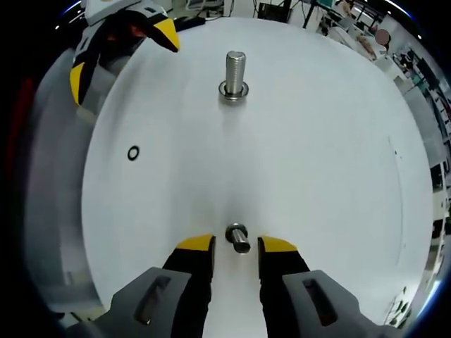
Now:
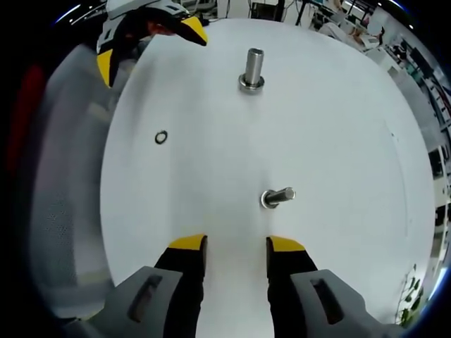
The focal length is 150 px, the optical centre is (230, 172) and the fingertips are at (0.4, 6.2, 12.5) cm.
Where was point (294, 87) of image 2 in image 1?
[287, 96]
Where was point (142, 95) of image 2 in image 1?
[123, 103]
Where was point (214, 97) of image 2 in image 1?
[191, 108]
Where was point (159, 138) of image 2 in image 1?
[131, 154]
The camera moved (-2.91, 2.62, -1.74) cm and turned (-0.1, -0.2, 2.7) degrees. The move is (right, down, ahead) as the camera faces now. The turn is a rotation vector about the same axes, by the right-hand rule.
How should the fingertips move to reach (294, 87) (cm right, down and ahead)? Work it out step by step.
Match in image 1: (287, 96)
Lens distortion: too large to triangulate
Estimated depth: about 19.7 cm
Right of the camera: about 10.3 cm
Down from the camera: about -13.6 cm
Offset = (right, down, depth) - fingertips = (10.3, -13.6, 19.7) - (0.4, 6.2, 12.5) = (9.9, -19.8, 7.2) cm
Between the fingers? no
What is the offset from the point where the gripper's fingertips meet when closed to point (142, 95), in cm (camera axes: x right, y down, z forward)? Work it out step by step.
Match in image 1: (123, 103)
Lens distortion: too large to triangulate
Estimated depth: about 19.4 cm
Right of the camera: about -14.7 cm
Down from the camera: about -12.9 cm
Offset = (right, down, depth) - fingertips = (-14.7, -12.9, 19.4) - (0.4, 6.2, 12.5) = (-15.1, -19.1, 6.9) cm
Between the fingers? no
